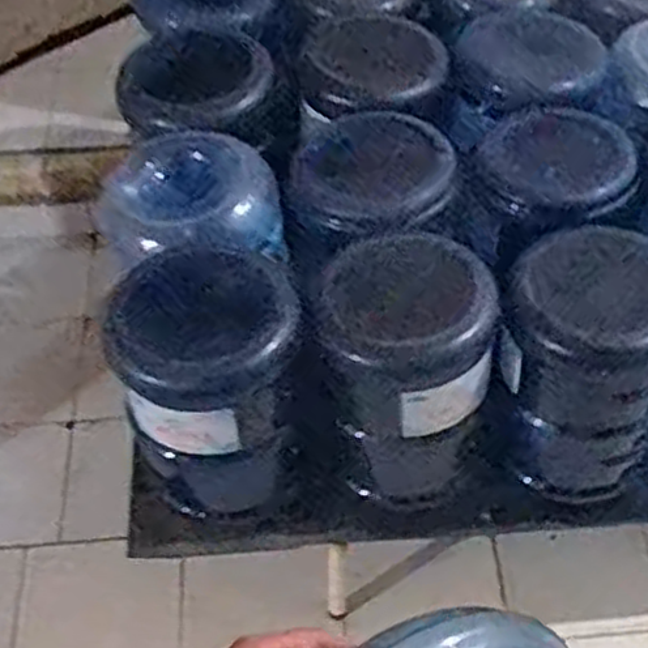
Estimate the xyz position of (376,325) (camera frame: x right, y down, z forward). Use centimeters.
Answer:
(7.1, 0.4, 123.7)

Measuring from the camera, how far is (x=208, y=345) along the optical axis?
1.219 metres

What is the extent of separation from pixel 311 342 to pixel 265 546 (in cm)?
40.8

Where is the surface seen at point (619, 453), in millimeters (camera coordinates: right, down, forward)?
(446, 194, 1361)

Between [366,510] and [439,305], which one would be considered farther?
[366,510]

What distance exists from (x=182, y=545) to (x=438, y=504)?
0.404m

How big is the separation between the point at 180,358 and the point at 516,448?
52.2 centimetres

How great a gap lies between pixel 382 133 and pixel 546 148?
0.256 m

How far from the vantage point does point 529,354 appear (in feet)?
4.176

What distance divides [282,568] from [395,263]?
0.548 meters

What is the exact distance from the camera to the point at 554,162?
1.443m

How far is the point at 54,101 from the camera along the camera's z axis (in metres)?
2.346

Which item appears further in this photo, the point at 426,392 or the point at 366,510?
the point at 366,510

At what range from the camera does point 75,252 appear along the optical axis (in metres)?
2.248

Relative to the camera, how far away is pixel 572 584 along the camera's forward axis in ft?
5.388

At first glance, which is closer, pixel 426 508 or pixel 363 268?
pixel 363 268

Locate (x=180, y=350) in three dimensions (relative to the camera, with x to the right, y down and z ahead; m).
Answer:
(-0.185, 0.037, 1.230)

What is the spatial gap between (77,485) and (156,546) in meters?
0.512

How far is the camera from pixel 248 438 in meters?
1.277

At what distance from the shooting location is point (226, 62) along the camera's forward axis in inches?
62.37

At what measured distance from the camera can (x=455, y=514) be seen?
1.457 metres
